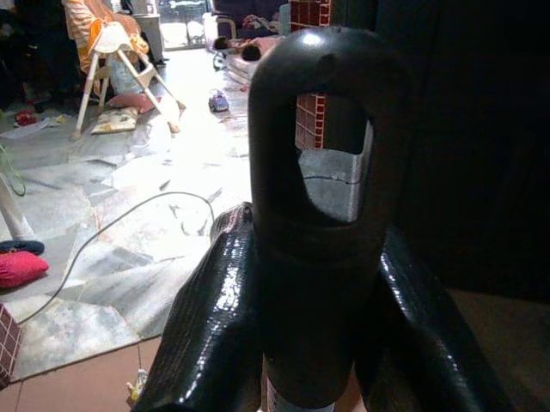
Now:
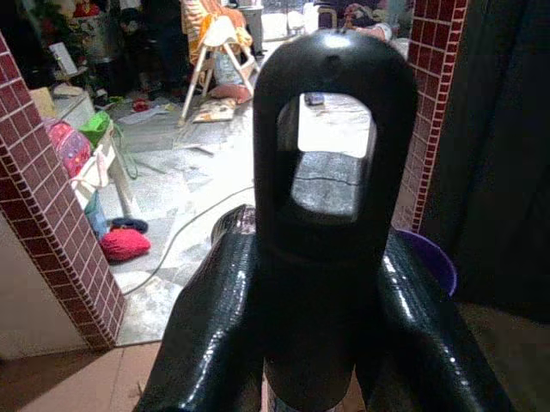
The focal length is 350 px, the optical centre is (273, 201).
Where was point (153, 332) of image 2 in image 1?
[58, 358]
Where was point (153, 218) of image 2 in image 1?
[50, 237]
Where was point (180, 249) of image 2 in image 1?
[84, 266]
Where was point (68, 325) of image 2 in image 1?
out of view
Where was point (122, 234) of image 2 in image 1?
[12, 258]
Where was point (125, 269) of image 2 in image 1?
[19, 295]
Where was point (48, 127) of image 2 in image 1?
out of view
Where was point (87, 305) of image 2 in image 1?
out of view
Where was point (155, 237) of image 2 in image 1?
[54, 257]
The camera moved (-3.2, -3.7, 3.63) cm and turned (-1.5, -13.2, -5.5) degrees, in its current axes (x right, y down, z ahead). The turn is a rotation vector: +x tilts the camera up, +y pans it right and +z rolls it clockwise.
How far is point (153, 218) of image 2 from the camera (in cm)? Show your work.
Same point in image 1: (50, 237)
Lens distortion: small
Without the rotation = (50, 237) rotated by (1.5, 13.2, 5.5) degrees = (149, 209)
Parallax in y = 209 - 218 = -9 px, too small to triangulate
Depth ≈ 150.1 cm
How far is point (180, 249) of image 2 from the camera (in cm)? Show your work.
Same point in image 1: (84, 266)
Lens distortion: small
Without the rotation = (84, 266) rotated by (1.5, 13.2, 5.5) degrees = (174, 238)
Parallax in y = 238 - 249 = -11 px
Pixels from centre = 238 - 201 = 37 px
Depth = (focal length * move down - pixels from centre * move ahead) / parallax = (350 * (-3.7) - 37 * 3.63) / (-11) = (-1295 - 134.31) / (-11) = -1429.31 / (-11) = 129.9 cm
